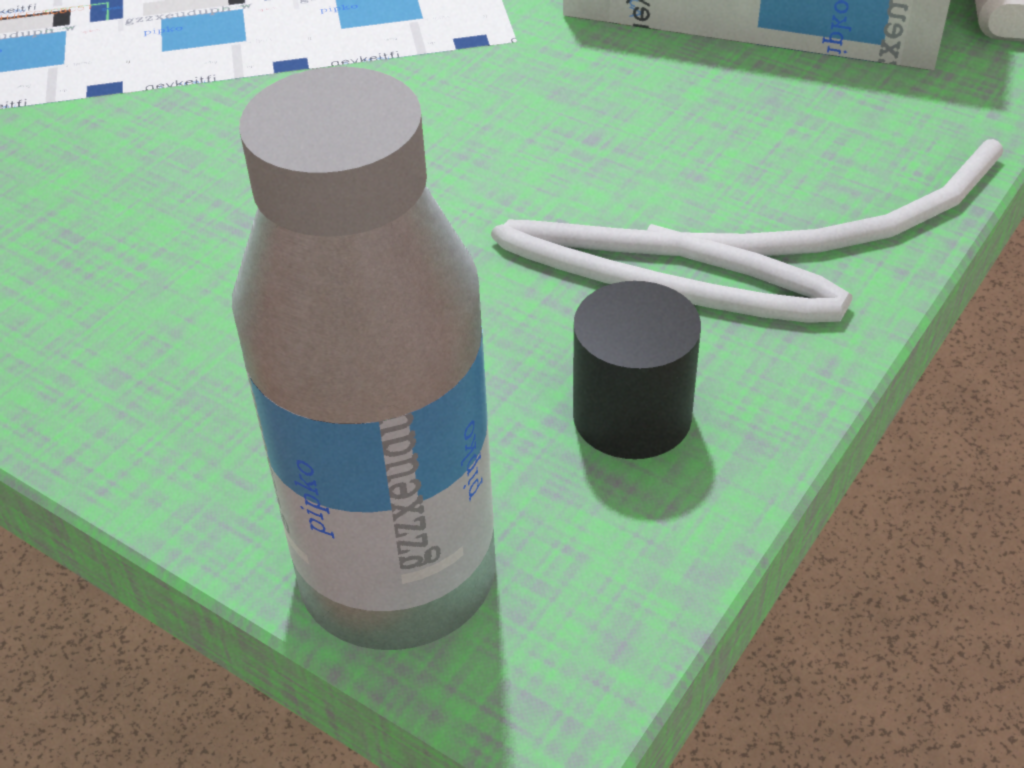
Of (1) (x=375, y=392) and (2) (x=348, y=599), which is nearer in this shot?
(1) (x=375, y=392)

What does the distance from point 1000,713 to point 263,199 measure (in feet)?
3.06

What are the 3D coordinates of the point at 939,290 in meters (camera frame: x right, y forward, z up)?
(0.118, 0.372, 0.026)

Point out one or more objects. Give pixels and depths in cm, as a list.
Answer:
- cylinder (635, 368): 30.9 cm

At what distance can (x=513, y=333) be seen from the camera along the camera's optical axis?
1.195 ft

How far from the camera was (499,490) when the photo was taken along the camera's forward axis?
32.6 cm

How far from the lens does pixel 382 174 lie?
0.22 metres

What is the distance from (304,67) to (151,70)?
0.171 ft

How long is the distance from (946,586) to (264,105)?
979 mm

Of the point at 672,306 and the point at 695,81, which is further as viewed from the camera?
the point at 695,81

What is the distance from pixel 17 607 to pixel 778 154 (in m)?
0.88

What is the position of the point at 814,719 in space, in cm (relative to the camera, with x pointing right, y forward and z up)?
(22.7, 101.6, -25.2)

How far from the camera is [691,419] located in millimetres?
338

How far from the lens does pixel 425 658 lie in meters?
0.29

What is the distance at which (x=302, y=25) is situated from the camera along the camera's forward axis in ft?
1.56

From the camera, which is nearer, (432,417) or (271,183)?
(271,183)

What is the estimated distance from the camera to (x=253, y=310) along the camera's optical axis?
0.780 feet

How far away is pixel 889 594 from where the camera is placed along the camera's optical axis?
1.09 meters
